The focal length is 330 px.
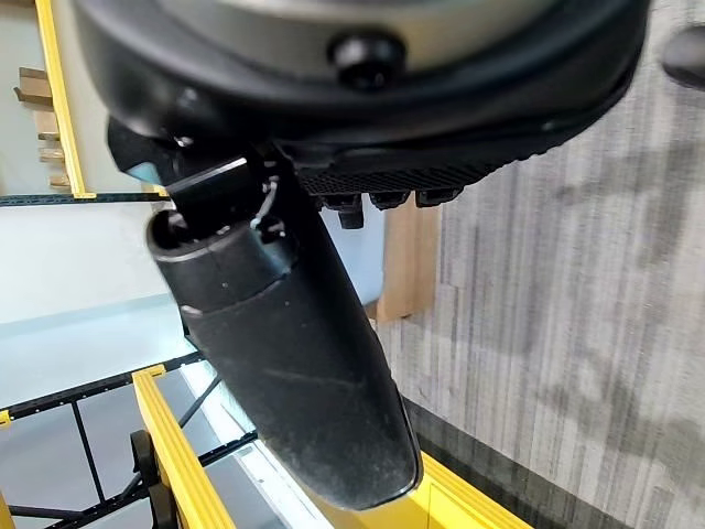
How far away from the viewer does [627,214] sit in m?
0.534

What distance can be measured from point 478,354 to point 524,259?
24.8 centimetres

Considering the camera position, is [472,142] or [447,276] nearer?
[472,142]

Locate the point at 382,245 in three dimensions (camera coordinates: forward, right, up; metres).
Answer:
(0.699, 0.068, 0.057)

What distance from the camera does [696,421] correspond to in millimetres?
505

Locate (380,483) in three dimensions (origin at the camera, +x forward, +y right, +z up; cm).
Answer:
(9.1, 0.8, -5.8)

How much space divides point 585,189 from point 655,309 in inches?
8.69

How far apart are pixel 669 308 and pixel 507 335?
0.270 metres

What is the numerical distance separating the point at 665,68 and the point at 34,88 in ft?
7.643

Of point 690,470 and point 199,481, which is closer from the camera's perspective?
point 690,470

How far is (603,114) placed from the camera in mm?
62

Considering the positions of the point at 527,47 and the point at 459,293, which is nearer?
the point at 527,47

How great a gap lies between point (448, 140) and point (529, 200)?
0.678 metres

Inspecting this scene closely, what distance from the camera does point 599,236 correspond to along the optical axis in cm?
56.8

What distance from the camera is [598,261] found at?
1.885ft

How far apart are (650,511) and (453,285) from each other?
52.7cm

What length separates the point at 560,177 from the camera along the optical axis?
59.8 cm

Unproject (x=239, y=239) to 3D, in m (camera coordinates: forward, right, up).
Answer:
(0.061, -0.020, 0.006)

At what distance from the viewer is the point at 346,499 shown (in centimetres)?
9.3

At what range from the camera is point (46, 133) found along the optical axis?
1.692m

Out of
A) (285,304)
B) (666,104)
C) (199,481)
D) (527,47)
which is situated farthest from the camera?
(199,481)

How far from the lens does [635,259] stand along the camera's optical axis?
21.13 inches

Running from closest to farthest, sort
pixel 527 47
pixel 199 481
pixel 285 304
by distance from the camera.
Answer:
pixel 527 47, pixel 285 304, pixel 199 481
